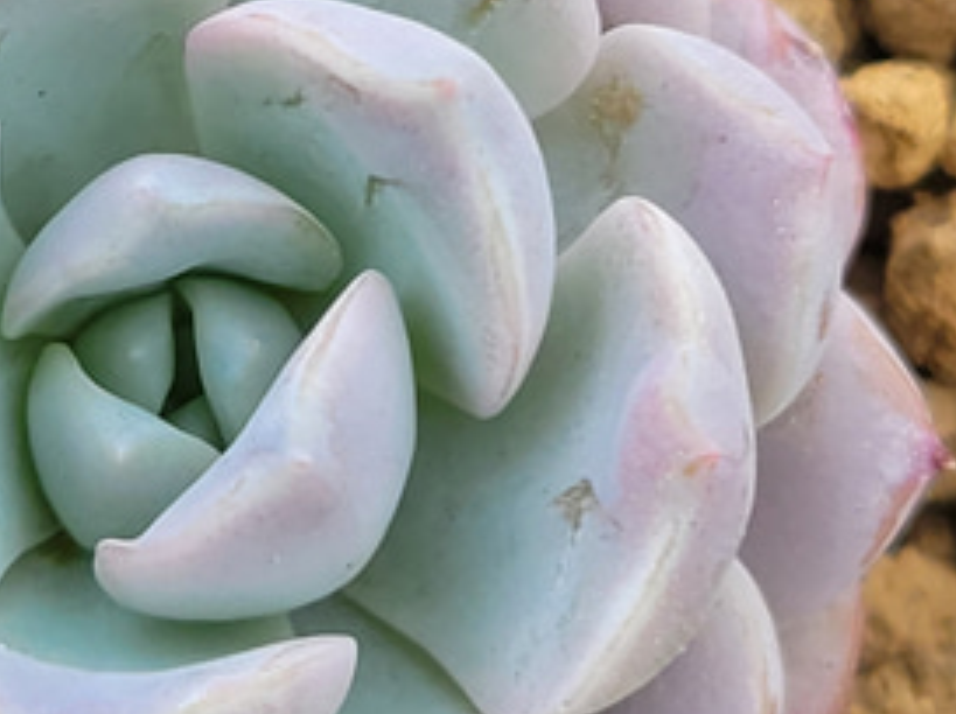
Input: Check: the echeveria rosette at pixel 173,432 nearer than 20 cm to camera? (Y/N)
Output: Y.
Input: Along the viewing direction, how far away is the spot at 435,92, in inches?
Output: About 4.6 in.
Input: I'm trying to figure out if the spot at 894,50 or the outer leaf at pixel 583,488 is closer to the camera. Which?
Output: The outer leaf at pixel 583,488.
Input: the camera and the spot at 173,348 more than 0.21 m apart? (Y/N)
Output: N.
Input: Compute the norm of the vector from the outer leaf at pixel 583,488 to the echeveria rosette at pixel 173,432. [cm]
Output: About 1.6 cm.
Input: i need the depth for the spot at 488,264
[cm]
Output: About 11.9 cm.
